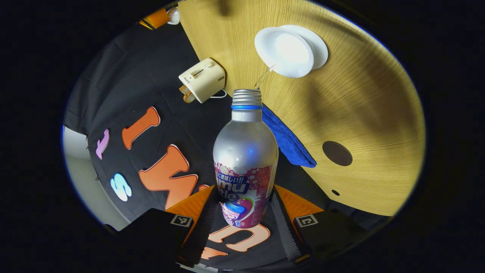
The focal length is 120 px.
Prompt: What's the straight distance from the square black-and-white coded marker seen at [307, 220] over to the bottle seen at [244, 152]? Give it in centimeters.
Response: About 8 cm.

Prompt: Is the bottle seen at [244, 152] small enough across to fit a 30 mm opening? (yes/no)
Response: No.

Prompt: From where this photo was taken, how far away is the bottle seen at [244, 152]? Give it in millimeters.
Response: About 87 mm.

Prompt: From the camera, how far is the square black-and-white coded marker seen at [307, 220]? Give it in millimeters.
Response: About 58 mm.

